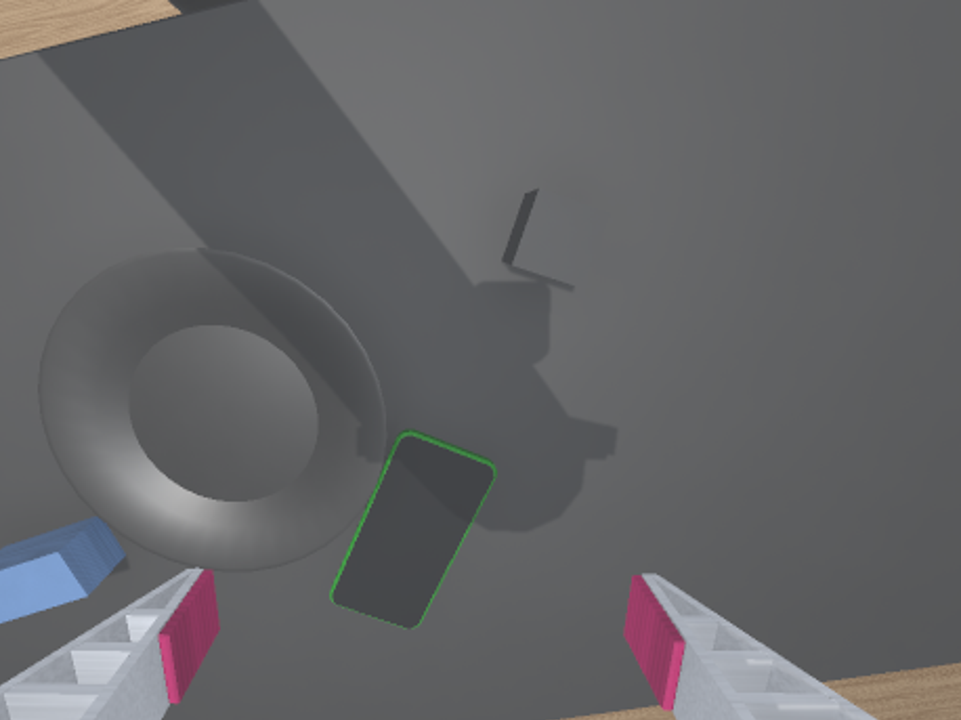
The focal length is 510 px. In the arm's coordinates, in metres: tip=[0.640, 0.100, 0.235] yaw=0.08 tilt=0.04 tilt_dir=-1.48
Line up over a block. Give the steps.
Block: pixel (554, 236)
Spot straight below the gripper: (425, 351)
Gap right in the image ≈ 0.066 m
Gap up in the image ≈ 0.069 m
Image right, in the arm's axes = (cos(yaw), sin(yaw)) = (cos(0.08), sin(0.08)) = (0.997, 0.080)
Image up, in the arm's axes = (-sin(yaw), cos(yaw)) = (-0.080, 0.997)
Move = gap right * image right + gap up * image up = 0.066 * (0.997, 0.080) + 0.069 * (-0.080, 0.997) = (0.060, 0.074) m
New position = tip + move = (0.640, 0.100) + (0.060, 0.074) = (0.700, 0.174) m
Distance to move = sqrt(0.060^2 + 0.074^2) = 0.095 m
Lined up before the move (within 0.02 m)? 0.095 >= 0.02, so no
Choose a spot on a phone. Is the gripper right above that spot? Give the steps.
Phone: pixel (412, 527)
Spot straight below the gripper: (425, 351)
Gap right in the image ≈ -0.007 m
Gap up in the image ≈ -0.123 m
Image right, in the arm's axes = (cos(yaw), sin(yaw)) = (cos(0.08), sin(0.08)) = (0.997, 0.080)
Image up, in the arm's axes = (-sin(yaw), cos(yaw)) = (-0.080, 0.997)
Move = gap right * image right + gap up * image up = -0.007 * (0.997, 0.080) + (-0.123) * (-0.080, 0.997) = (0.003, -0.123) m
New position = tip + move = (0.640, 0.100) + (0.003, -0.123) = (0.643, -0.023) m
Distance to move = sqrt(0.003^2 + (-0.123)^2) = 0.123 m
Lined up (within 0.02 m)? 0.123 >= 0.02, so no
